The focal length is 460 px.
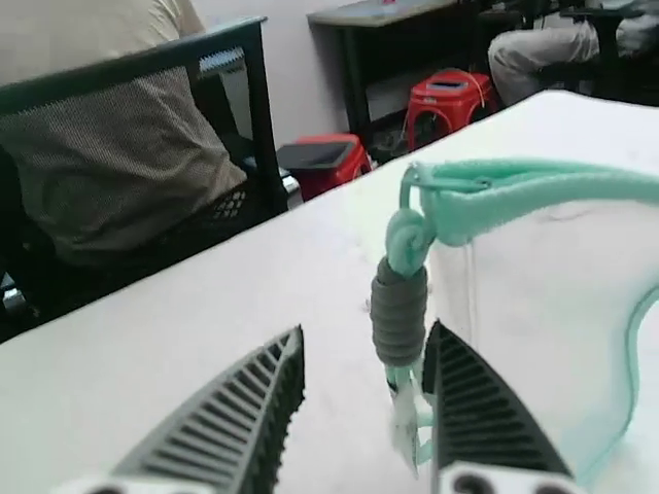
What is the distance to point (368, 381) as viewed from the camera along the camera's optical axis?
13.02 inches

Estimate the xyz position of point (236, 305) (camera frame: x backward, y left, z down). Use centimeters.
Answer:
(-43.3, 8.8, 5.4)

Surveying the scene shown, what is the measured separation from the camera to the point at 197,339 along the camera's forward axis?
405 millimetres

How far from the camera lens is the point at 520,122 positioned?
0.633 meters

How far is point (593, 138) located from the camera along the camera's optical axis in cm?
55.7

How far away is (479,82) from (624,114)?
1336 millimetres

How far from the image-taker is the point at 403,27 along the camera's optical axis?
7.107 ft

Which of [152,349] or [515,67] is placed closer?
[152,349]

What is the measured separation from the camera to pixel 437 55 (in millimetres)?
2286

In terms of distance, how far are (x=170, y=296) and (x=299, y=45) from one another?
1998mm

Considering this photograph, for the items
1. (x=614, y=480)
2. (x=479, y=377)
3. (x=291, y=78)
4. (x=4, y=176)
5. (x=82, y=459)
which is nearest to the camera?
(x=479, y=377)

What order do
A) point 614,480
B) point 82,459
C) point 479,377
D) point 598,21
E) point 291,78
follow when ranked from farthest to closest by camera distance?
point 291,78 > point 598,21 > point 82,459 > point 614,480 > point 479,377

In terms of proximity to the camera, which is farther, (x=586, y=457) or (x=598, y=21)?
(x=598, y=21)

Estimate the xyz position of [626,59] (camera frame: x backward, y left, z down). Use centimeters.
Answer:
(-157.1, -99.9, -63.8)

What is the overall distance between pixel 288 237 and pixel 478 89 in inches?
61.66

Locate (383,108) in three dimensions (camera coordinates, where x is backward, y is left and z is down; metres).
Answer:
(-2.345, -0.263, -0.701)

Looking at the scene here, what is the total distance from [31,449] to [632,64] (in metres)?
1.901

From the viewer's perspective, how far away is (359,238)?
19.01 inches

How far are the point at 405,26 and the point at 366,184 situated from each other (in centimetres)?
187.6

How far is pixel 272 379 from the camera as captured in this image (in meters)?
0.107

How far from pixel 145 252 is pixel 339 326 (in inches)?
17.40

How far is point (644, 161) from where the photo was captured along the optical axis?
495 mm
